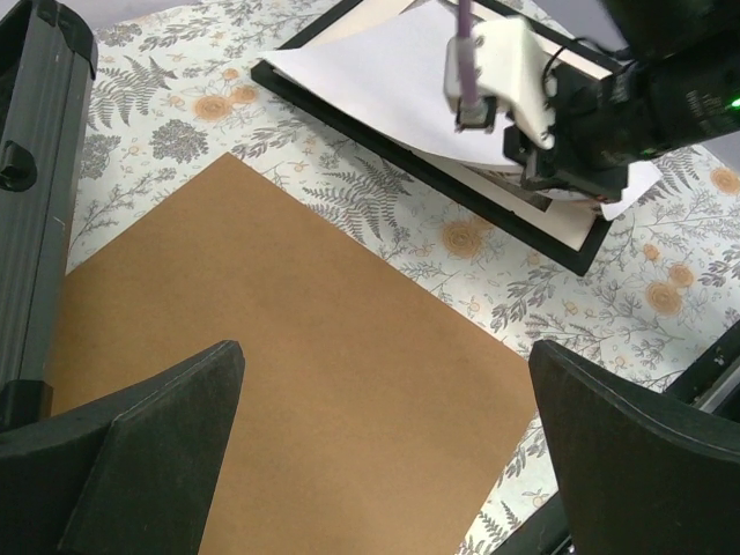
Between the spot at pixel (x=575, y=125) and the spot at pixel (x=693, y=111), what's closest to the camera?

The spot at pixel (x=693, y=111) is nearer the lens.

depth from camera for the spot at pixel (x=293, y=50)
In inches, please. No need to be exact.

It's about 24 inches away.

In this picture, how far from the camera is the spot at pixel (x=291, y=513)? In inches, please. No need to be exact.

Approximately 15 inches.

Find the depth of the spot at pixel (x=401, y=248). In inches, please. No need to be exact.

20 inches or so.

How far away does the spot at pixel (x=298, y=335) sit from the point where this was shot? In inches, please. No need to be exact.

That's 18 inches.

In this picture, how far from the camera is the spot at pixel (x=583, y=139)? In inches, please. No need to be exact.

I'd estimate 12 inches.

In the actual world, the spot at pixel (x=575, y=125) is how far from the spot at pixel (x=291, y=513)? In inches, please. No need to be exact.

~13 inches

